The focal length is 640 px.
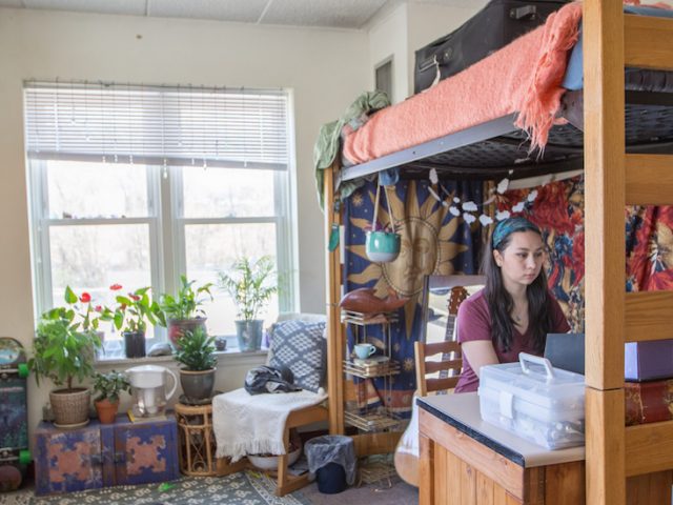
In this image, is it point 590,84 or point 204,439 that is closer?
point 590,84

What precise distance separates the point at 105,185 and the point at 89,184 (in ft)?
0.30

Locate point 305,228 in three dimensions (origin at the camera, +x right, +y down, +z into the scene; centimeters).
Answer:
(-20, -15, 417)

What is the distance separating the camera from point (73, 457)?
11.3 feet

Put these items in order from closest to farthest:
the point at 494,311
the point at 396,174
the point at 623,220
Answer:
1. the point at 623,220
2. the point at 494,311
3. the point at 396,174

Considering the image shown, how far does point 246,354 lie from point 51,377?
115 cm

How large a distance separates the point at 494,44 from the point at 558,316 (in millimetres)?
1018

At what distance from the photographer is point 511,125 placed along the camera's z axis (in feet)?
6.17

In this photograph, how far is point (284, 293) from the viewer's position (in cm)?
424

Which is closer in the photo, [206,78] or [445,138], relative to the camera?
[445,138]

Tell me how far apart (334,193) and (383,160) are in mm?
725

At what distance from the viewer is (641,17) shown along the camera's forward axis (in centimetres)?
137

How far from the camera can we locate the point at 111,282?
158 inches

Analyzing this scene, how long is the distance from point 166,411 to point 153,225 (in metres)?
1.16

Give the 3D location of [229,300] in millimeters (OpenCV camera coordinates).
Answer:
(-697, 312, 4156)

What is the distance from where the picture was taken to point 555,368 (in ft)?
5.36

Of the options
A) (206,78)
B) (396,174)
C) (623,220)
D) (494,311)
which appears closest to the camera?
(623,220)

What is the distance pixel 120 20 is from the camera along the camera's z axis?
3.83m

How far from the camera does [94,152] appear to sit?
3.88m

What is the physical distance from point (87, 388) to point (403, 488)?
6.14 feet

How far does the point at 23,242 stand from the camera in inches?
146

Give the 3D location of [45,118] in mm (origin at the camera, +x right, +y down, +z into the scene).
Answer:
(-1730, -798, 3789)

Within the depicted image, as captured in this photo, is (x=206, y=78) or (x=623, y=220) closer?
(x=623, y=220)
